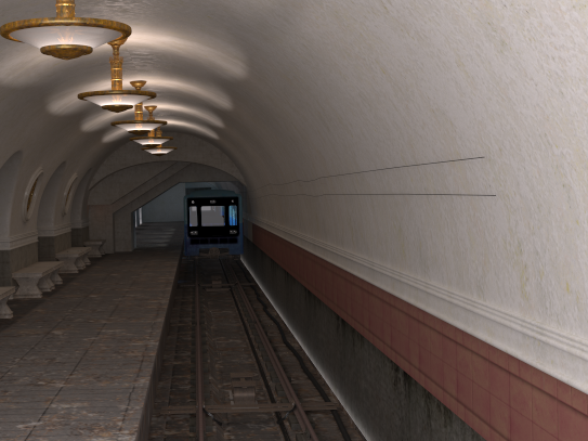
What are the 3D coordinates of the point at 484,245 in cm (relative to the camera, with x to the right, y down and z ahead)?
(122, 16, 636)

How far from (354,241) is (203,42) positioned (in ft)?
9.84

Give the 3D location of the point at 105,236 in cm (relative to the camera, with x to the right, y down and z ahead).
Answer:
(-649, 56, 3267)

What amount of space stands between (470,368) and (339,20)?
2.64m

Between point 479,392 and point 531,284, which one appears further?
point 479,392

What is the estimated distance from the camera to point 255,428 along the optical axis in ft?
42.0

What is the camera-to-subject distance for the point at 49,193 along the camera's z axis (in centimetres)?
2427

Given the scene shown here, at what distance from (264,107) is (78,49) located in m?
7.06

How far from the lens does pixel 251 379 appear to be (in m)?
14.8

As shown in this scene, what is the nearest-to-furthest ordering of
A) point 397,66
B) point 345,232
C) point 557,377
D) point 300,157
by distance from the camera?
point 557,377, point 397,66, point 345,232, point 300,157

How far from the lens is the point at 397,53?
6364mm

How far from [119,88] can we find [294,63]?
10.9 ft

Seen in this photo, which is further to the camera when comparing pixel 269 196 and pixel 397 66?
pixel 269 196

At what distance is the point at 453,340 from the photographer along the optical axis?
24.2 ft

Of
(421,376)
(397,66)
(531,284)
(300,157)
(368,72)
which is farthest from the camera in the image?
(300,157)

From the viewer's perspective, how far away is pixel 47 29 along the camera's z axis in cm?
686

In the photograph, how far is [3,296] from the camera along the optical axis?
14864 millimetres

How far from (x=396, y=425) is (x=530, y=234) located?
500cm

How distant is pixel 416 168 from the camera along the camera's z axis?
301 inches

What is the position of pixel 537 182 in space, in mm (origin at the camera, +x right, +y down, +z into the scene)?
(1257, -198, 5125)

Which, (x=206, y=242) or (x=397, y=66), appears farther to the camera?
(x=206, y=242)

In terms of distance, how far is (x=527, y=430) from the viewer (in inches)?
228

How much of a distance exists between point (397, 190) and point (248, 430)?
17.5 feet
